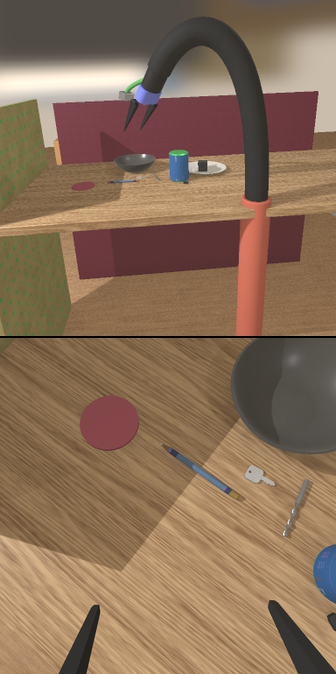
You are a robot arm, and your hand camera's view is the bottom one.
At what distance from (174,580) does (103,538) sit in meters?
0.11

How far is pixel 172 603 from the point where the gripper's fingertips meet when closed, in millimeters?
227

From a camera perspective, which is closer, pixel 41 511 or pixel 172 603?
pixel 172 603

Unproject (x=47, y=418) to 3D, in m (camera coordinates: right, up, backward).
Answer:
(-0.179, 0.130, -0.358)

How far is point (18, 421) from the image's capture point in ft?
1.18

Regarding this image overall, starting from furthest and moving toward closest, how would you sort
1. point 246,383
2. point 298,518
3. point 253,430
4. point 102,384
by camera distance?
point 102,384, point 246,383, point 298,518, point 253,430

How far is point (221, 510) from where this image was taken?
1.053 feet

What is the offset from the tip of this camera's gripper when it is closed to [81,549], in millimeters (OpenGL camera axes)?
(-120, -19, -228)

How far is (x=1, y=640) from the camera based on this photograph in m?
1.08

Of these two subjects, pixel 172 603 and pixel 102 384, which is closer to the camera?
pixel 172 603

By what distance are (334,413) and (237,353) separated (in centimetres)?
16.6

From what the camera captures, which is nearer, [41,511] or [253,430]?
[253,430]

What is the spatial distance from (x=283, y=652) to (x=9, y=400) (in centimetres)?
50.9

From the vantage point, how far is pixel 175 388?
360 mm

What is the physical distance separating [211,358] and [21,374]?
0.962 feet

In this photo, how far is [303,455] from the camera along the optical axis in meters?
0.33

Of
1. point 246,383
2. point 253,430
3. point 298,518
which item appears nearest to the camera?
point 253,430

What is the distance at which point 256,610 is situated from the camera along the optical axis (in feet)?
0.97

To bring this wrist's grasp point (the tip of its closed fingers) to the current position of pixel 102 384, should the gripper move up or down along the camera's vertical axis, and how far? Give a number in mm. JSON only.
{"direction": "up", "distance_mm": 221}

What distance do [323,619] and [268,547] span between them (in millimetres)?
103

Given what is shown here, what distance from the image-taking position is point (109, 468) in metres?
0.34

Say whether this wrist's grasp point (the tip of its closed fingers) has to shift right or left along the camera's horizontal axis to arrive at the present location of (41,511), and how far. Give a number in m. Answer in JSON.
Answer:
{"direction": "left", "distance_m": 0.179}

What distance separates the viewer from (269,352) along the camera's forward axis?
335 mm

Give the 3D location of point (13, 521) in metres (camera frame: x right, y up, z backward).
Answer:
(-0.210, -0.021, -0.329)

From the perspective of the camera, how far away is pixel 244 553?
0.31 m

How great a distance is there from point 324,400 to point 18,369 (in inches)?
18.09

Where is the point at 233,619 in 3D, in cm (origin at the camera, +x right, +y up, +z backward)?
(8.0, -13.8, -29.4)
